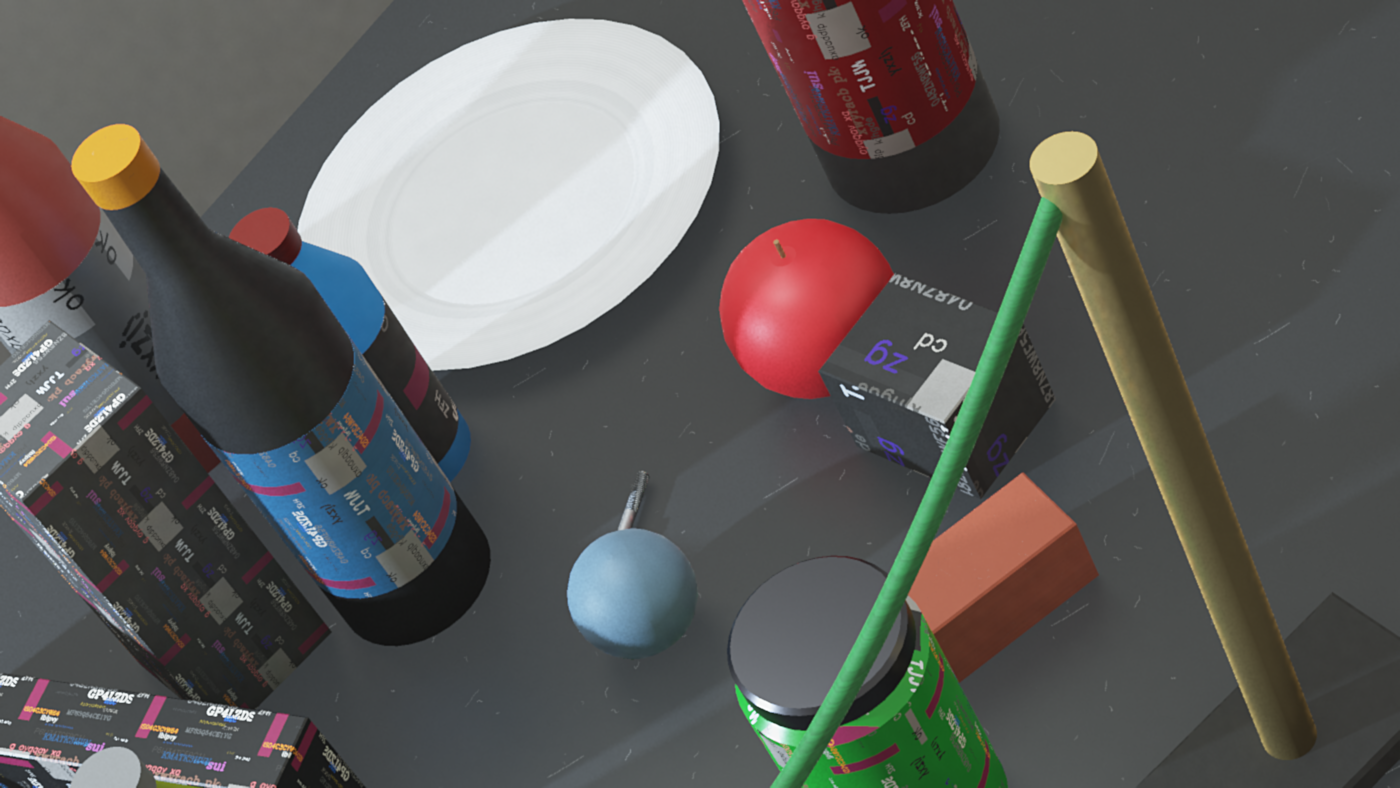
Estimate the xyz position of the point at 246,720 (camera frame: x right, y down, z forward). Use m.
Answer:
(-0.191, 0.138, 1.318)

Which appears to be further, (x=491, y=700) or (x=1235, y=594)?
(x=491, y=700)

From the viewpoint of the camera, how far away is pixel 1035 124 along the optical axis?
149.1 centimetres

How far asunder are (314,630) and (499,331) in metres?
0.177

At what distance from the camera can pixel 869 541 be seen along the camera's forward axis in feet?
4.499

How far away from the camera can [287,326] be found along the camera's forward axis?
1.292 meters

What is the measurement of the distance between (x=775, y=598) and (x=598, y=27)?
0.513 meters

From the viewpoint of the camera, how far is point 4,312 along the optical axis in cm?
143.9

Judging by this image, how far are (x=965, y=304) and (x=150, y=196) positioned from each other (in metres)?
0.356

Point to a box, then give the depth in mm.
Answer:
[928, 379], 1340 mm

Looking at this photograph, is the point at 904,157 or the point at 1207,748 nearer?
the point at 1207,748

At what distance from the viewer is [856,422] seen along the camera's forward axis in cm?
138.4

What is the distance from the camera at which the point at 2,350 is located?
196.3 cm

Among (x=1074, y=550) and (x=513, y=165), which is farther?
(x=513, y=165)

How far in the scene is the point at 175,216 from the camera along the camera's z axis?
4.105ft

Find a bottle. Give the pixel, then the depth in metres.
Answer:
(292, 409), 1.305 metres

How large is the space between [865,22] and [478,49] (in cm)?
31.7

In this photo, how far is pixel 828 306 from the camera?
1.376 metres

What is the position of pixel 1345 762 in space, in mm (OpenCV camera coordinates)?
(249, 142, 1205)
